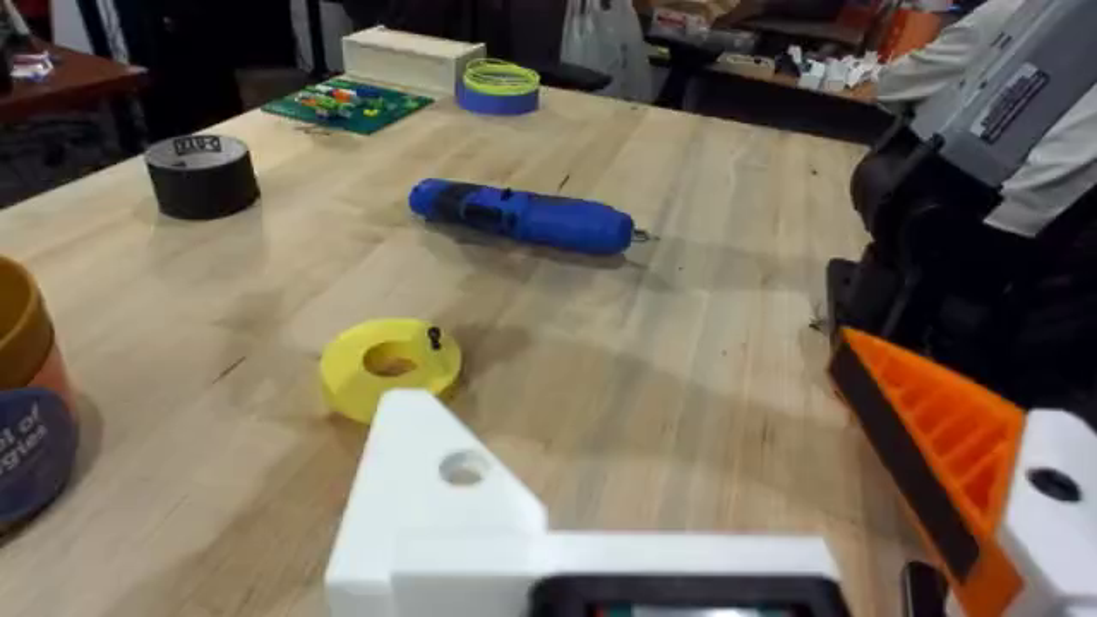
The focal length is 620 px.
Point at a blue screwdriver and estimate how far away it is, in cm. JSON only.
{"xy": [523, 218], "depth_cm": 55.2}
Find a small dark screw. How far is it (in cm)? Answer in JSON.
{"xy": [432, 336], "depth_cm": 41.0}
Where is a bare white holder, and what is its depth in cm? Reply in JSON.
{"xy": [449, 499], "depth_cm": 12.5}
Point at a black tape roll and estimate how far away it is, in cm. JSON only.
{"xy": [199, 172], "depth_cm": 54.4}
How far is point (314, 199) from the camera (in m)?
0.614
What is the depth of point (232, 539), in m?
0.310
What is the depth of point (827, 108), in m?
1.675
